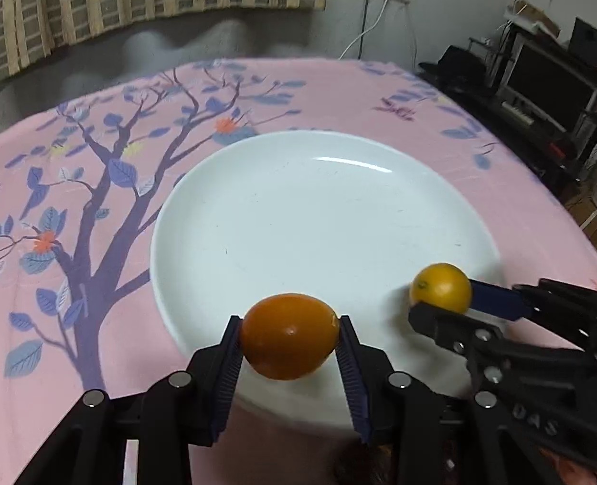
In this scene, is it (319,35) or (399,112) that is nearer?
(399,112)

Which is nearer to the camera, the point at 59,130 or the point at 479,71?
the point at 59,130

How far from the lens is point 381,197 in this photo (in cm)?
26.2

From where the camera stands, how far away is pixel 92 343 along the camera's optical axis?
0.150 meters

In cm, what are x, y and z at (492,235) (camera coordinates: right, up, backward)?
(19.7, 0.9, -25.1)

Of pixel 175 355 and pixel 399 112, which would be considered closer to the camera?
pixel 175 355

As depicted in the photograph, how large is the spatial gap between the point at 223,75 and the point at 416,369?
460 mm

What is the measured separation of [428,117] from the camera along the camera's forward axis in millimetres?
401

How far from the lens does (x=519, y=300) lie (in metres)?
0.132

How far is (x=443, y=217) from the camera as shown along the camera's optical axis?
24.5 cm

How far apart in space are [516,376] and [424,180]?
21.5cm

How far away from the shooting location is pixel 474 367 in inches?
3.64

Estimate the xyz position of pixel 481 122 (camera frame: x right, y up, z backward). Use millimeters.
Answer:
(673, 444, -862)

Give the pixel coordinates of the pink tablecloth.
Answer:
[30, 320]

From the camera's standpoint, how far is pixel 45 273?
0.174 m

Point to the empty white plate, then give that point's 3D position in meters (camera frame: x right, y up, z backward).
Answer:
(317,225), at (0.015, 0.014, -0.233)

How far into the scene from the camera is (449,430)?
0.060 meters

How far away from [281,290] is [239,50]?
0.911m

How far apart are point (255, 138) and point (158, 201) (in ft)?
0.340

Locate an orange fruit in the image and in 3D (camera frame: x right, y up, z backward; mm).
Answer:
(288, 336), at (-3, -34, -103)
